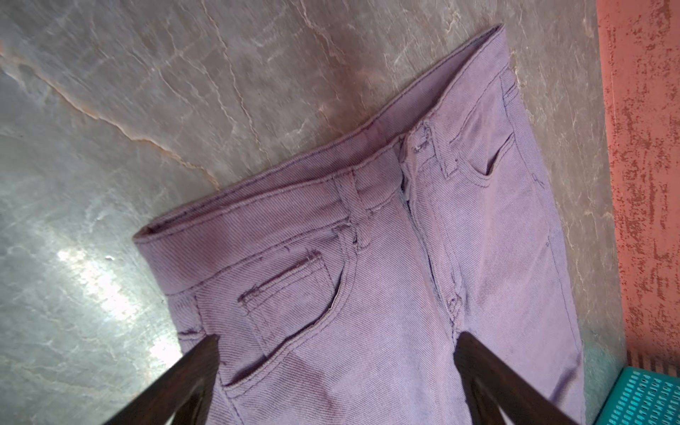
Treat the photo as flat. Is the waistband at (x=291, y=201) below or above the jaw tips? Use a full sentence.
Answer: The waistband at (x=291, y=201) appears above the jaw tips in the photo.
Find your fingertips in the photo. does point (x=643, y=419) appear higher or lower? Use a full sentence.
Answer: Point (x=643, y=419) is lower in the photo.
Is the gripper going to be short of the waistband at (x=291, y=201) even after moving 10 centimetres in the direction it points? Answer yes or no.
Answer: no
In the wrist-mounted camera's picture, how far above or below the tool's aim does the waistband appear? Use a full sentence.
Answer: From the hand camera's perspective, the waistband is offset from the gripper centerline by 2.5 centimetres up.
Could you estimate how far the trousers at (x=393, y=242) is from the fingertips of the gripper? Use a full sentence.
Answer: Distance from the claw tips to the trousers is estimated at 10.1 centimetres.
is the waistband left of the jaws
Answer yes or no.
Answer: yes
